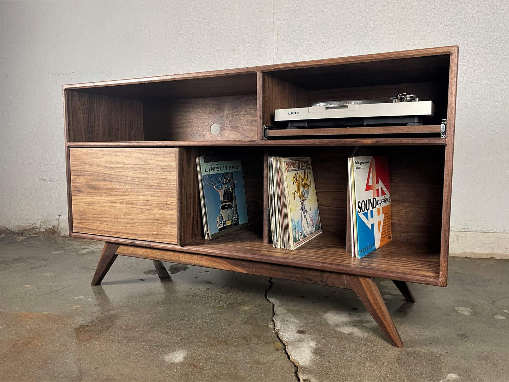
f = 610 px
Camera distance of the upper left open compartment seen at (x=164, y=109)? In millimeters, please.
About 2346 mm

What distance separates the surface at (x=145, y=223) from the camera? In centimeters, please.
About 194.4 cm

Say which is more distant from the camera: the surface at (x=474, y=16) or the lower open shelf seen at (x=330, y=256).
The surface at (x=474, y=16)

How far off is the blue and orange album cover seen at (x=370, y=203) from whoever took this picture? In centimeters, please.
About 183.4 cm

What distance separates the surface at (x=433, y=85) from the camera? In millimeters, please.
About 1905 mm

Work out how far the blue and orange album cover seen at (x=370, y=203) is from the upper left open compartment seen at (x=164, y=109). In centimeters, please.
About 93.5 cm

